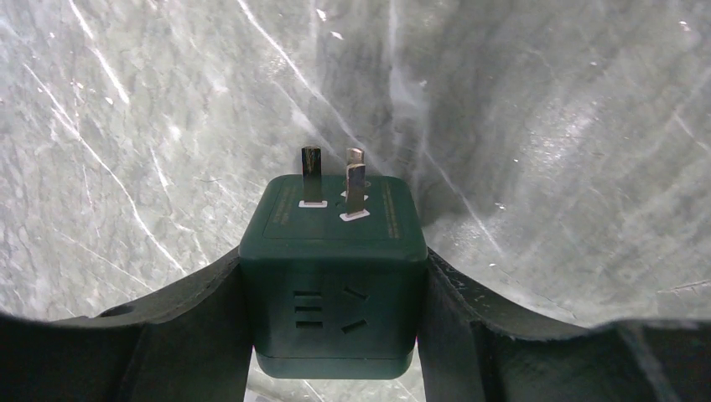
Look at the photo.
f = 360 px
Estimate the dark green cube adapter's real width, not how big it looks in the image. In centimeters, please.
5.4
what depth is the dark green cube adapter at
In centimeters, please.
10.7
